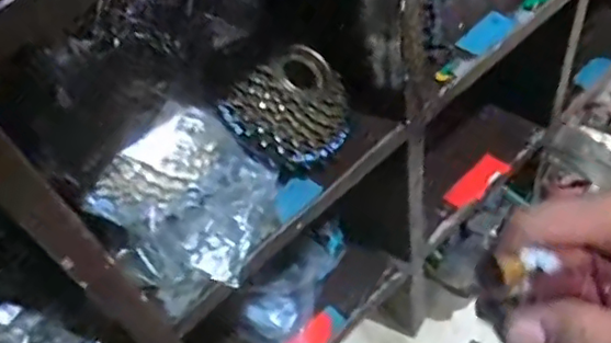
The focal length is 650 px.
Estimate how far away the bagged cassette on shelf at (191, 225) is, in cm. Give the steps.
Opposite edges: (113, 158), (237, 285)
Physical size ≈ 10.6 cm
Size in pixels = √((237 - 113)² + (285 - 158)²) = 177 px
Depth = focal length × physical size / size in pixels = 650 × 10.6 / 177 = 38.9 cm
